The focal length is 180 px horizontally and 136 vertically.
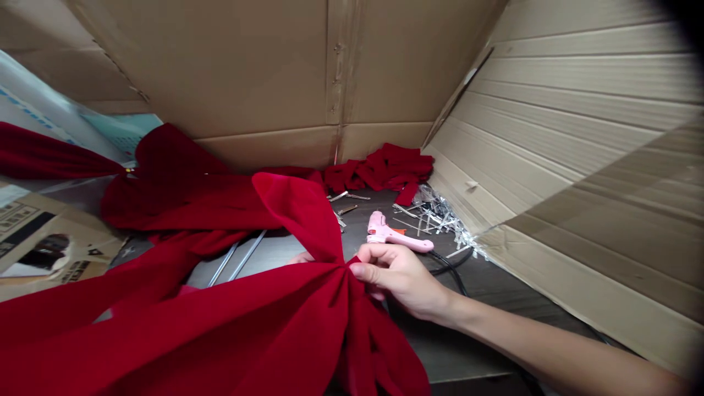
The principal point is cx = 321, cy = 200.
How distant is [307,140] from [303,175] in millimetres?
120

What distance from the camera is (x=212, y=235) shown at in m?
0.313

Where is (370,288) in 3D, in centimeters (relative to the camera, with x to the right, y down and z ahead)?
(5.0, 11.9, 18.0)

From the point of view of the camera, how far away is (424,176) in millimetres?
452

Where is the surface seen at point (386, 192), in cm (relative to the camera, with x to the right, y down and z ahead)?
(16.7, -2.6, 45.4)

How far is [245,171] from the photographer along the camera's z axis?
0.432 metres

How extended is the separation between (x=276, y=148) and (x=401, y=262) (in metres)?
0.394

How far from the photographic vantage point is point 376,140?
477 mm

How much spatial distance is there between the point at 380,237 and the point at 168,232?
393 millimetres

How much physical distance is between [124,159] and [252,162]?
0.280 meters

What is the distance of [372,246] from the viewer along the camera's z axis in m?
0.197

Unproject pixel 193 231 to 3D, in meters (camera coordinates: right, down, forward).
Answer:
(-0.226, 0.073, 0.315)

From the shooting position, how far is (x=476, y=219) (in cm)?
32.8

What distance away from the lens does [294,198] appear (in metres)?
0.207

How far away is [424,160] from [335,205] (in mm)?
269

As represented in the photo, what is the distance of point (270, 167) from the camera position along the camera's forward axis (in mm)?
462

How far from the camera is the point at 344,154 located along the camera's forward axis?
1.672ft

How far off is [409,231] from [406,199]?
113mm

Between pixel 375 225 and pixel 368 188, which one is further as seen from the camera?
pixel 368 188
